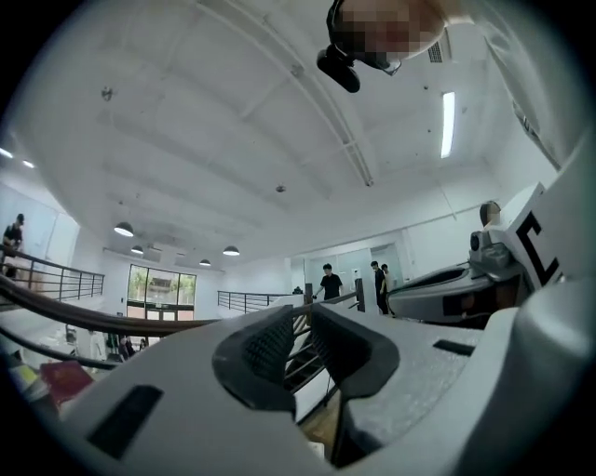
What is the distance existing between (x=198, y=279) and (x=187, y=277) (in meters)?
0.557

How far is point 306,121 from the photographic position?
1.995 meters

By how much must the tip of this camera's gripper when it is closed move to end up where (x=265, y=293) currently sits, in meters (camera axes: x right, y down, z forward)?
(-1.180, 2.007, 4.680)

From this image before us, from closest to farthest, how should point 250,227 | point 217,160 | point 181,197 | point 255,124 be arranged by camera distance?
point 255,124, point 217,160, point 181,197, point 250,227

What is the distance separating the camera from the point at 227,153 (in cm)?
252.3

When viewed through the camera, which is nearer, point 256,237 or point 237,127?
point 237,127

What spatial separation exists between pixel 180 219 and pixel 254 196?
9.949ft

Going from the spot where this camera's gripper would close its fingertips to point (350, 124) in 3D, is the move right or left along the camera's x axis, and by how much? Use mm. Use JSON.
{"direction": "right", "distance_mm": 840}

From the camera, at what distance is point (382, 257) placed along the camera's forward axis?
4512 millimetres

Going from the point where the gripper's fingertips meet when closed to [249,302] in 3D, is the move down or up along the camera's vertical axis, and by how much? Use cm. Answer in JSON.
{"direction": "down", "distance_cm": 250.9}

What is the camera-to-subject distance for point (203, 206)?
3787 mm

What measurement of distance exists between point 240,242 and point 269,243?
178.1 centimetres

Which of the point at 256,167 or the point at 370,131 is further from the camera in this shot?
the point at 256,167

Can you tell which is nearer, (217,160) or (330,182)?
(217,160)

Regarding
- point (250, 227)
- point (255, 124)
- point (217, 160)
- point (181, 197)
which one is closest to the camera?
point (255, 124)

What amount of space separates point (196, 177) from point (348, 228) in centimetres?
407.0

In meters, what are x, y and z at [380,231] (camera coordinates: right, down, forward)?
(1.898, -0.122, 2.995)

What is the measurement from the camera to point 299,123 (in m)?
2.037

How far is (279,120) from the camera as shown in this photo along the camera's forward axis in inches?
77.98

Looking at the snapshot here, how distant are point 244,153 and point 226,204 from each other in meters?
1.961

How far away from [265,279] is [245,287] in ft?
4.119

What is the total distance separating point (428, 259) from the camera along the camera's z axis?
251.0 cm

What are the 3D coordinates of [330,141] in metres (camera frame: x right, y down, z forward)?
(0.609, -1.828, 2.383)

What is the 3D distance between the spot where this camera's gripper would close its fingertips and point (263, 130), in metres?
2.906

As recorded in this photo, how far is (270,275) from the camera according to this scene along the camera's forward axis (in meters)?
4.916

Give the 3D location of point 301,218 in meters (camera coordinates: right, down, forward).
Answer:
(0.088, -0.550, 4.411)

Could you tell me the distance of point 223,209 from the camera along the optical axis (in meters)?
4.200
